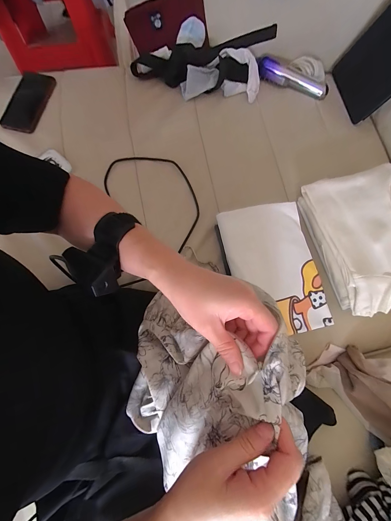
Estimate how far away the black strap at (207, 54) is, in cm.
57.6
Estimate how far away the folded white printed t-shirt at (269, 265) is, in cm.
44.1
